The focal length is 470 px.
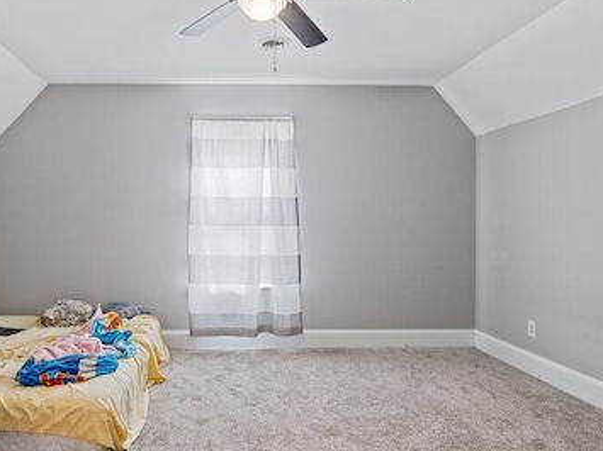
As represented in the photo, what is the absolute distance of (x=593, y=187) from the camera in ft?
11.2

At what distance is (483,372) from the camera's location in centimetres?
395

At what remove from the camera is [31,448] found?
209 centimetres

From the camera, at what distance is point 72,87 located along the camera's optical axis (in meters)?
4.05

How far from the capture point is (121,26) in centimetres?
287

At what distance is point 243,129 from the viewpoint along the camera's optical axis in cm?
427

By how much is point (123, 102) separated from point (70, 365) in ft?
8.47

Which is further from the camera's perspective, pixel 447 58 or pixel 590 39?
pixel 447 58

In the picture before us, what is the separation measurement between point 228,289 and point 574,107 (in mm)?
2929

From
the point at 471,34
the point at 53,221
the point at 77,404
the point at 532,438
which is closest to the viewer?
the point at 77,404

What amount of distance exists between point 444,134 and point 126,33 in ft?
9.88

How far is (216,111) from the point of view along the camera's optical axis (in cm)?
428

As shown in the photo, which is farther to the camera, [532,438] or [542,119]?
[542,119]

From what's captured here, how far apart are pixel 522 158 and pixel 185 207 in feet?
9.23

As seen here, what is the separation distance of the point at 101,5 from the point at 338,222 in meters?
2.74

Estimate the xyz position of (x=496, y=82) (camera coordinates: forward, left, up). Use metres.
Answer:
(3.91, -1.46, 1.11)

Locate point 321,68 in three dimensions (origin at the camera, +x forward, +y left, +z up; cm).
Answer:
(397, -14, 130)

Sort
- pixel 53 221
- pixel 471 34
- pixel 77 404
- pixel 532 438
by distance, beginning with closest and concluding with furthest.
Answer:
pixel 77 404 < pixel 532 438 < pixel 471 34 < pixel 53 221

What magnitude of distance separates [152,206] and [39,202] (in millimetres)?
1028

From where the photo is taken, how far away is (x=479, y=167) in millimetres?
4679

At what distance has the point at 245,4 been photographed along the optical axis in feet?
6.90

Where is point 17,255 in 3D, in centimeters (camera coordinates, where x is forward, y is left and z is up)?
(395, 258, -27)

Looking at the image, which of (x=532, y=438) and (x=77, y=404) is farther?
(x=532, y=438)
